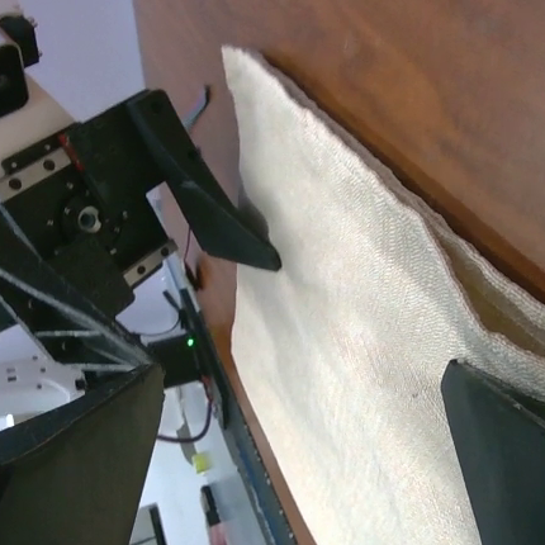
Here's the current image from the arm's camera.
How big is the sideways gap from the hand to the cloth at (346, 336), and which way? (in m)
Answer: right: 0.02 metres
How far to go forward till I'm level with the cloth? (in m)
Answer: 0.05 metres
